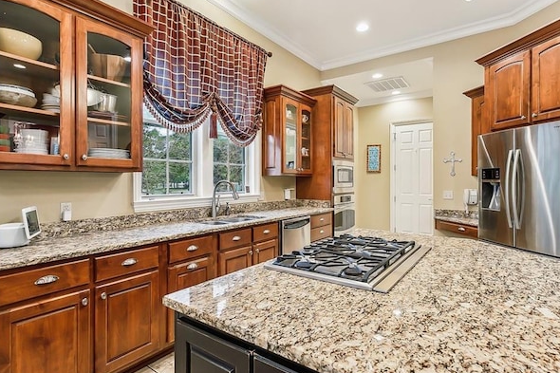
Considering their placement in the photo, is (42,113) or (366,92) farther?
(366,92)

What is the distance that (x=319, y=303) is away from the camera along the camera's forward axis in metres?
0.94

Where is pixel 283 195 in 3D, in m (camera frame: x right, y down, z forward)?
(0.05, 0.14, 4.37)

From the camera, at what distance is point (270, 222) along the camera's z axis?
315cm

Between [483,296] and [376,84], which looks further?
[376,84]

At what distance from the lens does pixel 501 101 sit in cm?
304

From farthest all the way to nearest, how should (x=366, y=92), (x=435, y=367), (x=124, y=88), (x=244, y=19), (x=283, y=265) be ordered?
(x=366, y=92)
(x=244, y=19)
(x=124, y=88)
(x=283, y=265)
(x=435, y=367)

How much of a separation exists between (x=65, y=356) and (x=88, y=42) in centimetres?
192

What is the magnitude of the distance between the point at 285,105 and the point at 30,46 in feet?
8.49

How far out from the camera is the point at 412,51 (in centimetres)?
437

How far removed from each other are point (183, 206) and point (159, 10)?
1.74 m

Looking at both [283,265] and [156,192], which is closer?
[283,265]

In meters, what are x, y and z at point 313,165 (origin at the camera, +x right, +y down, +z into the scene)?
(0.48, -0.29, 4.40)

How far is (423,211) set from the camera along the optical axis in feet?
18.7

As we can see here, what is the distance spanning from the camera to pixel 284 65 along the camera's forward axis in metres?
4.42

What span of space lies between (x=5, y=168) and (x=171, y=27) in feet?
5.85

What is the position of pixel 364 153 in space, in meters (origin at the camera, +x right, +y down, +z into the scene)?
(1.75, -0.68, 6.43)

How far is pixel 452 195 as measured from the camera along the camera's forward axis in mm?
3967

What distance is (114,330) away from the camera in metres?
1.89

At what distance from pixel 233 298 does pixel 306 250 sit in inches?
26.4

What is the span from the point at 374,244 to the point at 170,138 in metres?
2.21

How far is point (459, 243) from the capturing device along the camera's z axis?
188 centimetres

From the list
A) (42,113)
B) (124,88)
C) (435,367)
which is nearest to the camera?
(435,367)
